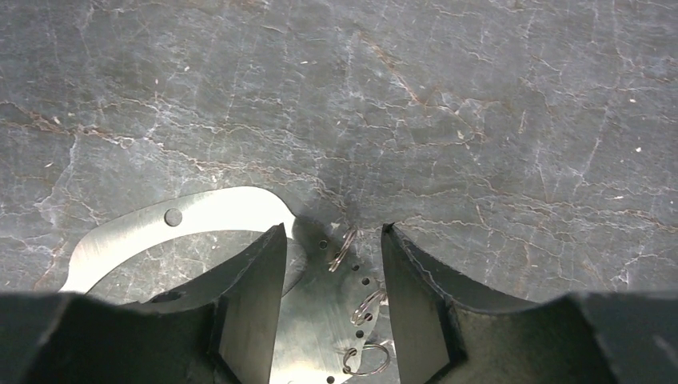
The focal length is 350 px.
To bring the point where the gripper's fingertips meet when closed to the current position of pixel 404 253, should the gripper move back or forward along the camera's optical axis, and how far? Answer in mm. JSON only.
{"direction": "back", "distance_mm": 43}

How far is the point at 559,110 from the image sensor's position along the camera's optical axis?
7.01 inches

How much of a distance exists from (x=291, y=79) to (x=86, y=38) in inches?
3.91

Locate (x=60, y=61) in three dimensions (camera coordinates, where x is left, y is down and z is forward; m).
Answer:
(0.132, -0.063, 0.164)

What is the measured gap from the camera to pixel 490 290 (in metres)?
0.080

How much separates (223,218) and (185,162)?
33 millimetres

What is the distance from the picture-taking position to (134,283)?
0.552ft

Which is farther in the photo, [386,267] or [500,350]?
[386,267]

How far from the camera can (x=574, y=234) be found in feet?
0.592

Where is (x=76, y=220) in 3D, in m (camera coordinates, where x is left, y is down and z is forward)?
(0.126, 0.013, 0.166)

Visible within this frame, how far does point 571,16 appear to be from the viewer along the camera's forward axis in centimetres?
17.7

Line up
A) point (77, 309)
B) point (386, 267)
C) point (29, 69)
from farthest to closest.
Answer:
point (29, 69), point (386, 267), point (77, 309)

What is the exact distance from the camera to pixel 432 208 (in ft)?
0.576

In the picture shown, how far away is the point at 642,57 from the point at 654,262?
109 mm

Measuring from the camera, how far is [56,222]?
6.51 inches

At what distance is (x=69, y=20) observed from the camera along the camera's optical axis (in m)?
0.163

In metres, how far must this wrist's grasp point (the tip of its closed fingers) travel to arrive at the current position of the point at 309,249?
0.028

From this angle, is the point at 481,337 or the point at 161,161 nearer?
the point at 481,337

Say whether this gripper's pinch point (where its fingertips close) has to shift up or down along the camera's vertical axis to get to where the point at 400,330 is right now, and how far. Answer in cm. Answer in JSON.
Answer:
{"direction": "down", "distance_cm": 2.5}

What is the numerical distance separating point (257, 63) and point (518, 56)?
13.2cm

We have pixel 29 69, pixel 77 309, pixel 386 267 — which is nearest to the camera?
pixel 77 309

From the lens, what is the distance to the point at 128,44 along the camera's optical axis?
16.5cm

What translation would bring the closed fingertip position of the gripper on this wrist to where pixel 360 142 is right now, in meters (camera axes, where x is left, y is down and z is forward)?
(-0.013, -0.042, 0.023)

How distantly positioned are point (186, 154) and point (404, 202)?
0.360ft

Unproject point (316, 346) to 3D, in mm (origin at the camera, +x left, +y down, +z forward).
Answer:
(11, 78, 174)

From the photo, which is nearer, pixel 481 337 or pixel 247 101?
pixel 481 337

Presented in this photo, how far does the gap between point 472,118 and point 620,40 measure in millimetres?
90
